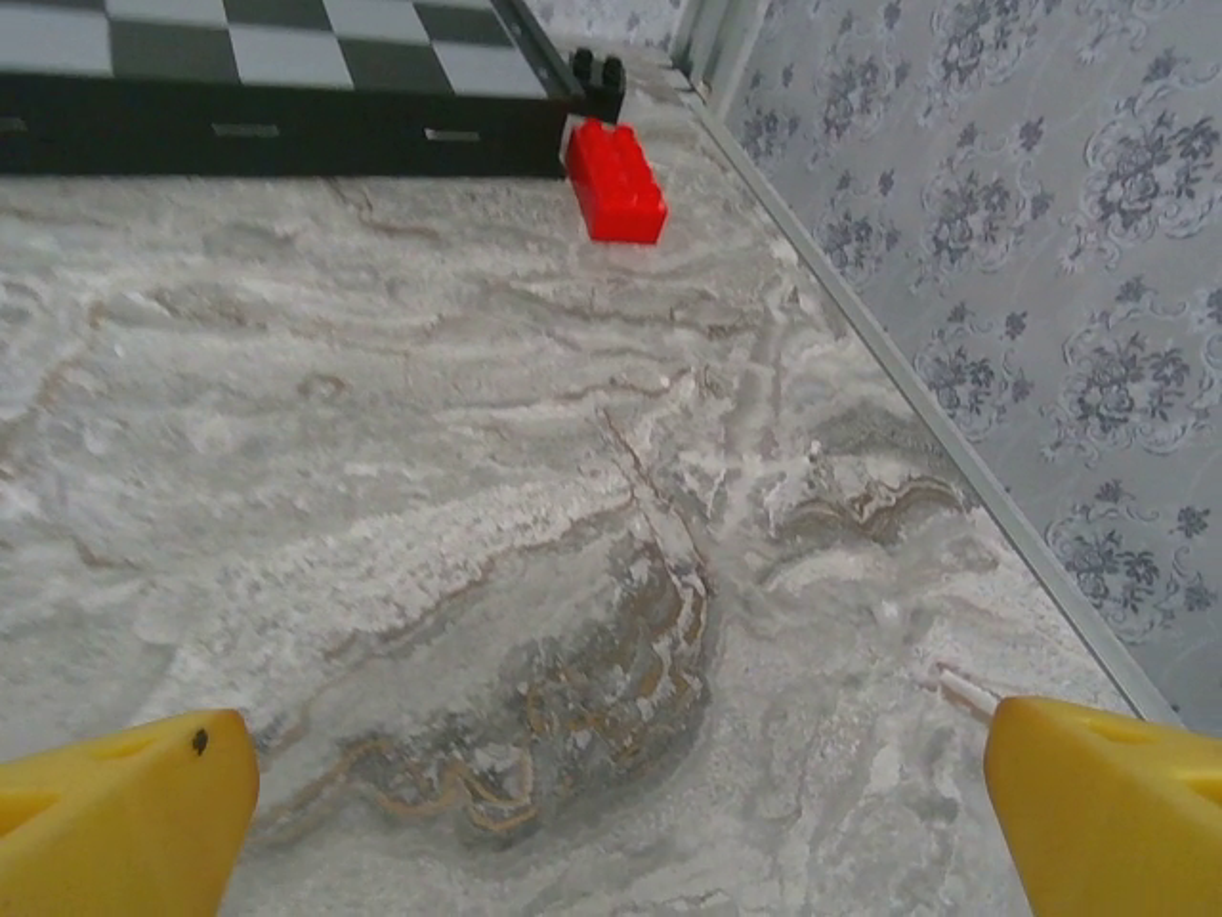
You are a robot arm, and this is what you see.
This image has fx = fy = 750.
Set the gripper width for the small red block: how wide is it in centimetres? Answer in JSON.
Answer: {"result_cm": 3.6}
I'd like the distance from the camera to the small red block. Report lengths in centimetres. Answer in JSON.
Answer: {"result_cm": 33.0}
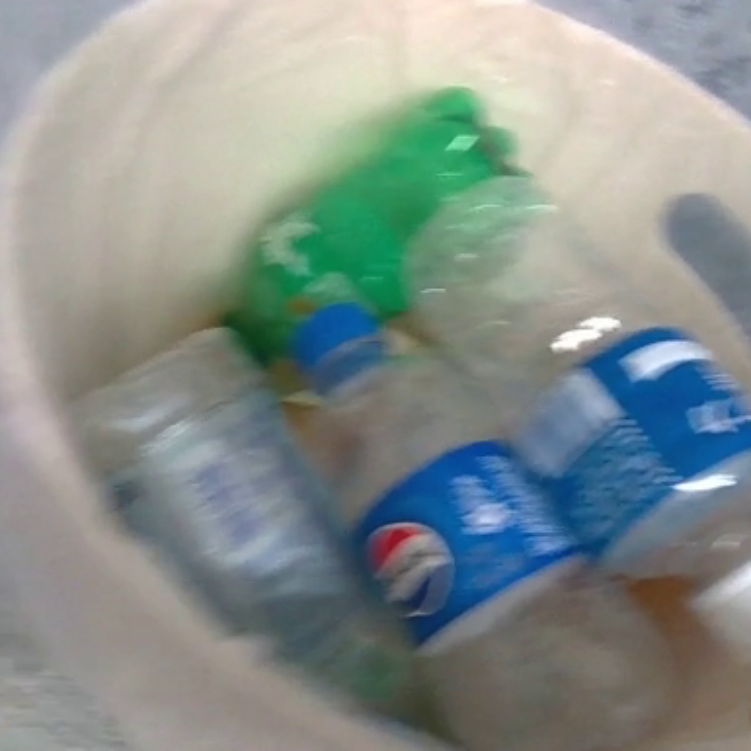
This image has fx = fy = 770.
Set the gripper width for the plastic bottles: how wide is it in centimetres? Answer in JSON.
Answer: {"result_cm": 5.1}
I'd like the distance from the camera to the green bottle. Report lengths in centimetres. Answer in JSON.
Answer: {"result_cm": 28.5}
